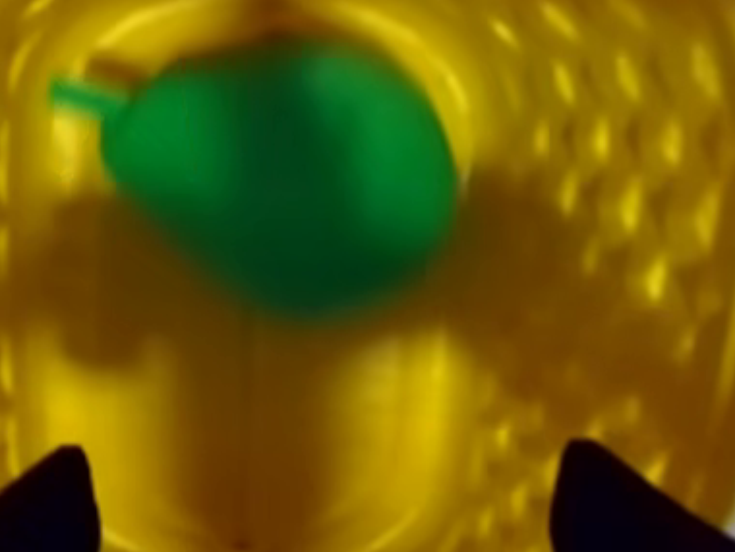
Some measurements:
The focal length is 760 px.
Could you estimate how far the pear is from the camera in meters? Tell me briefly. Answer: It's about 0.191 m away.
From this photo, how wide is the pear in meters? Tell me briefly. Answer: Just about 0.084 m.
